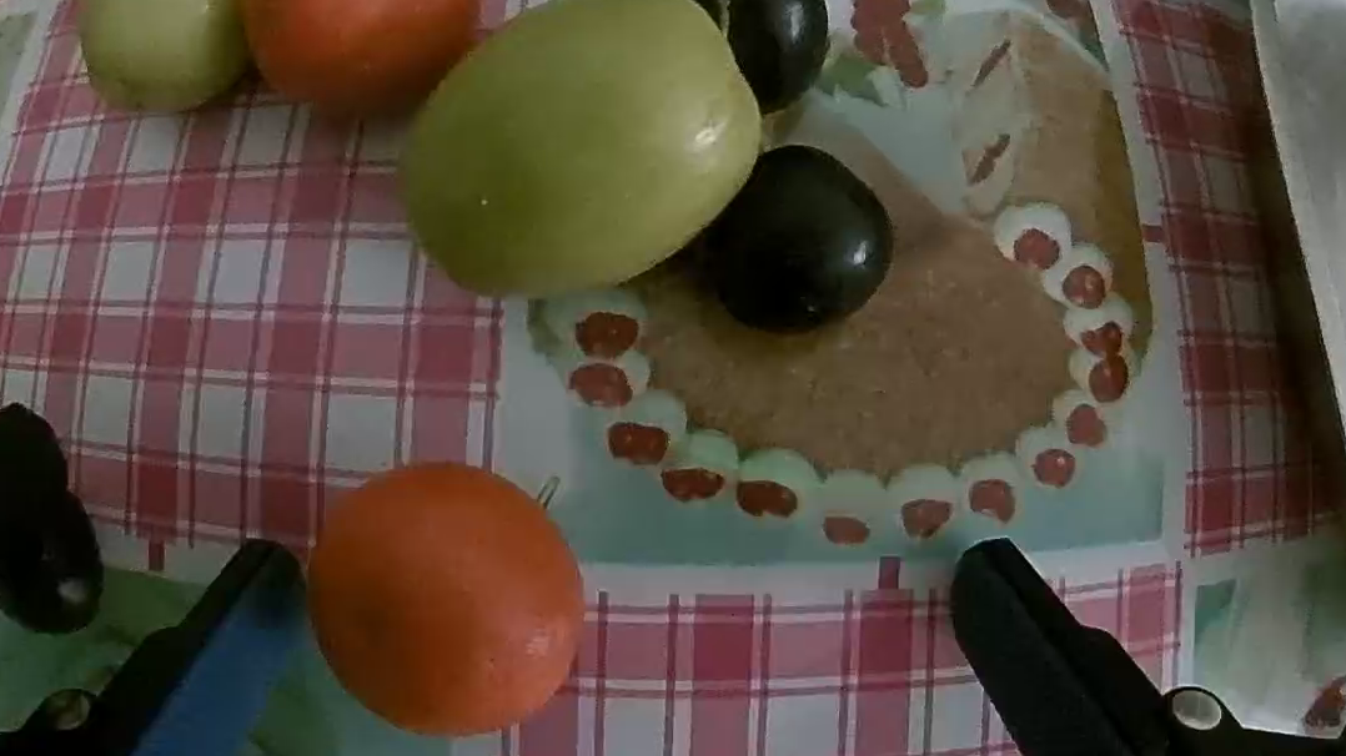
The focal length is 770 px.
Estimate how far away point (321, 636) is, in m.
0.087
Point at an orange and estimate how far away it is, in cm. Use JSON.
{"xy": [441, 583], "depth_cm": 8.4}
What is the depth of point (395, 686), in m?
0.083
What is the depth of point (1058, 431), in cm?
11.6
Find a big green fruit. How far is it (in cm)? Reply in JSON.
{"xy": [587, 137], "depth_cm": 9.0}
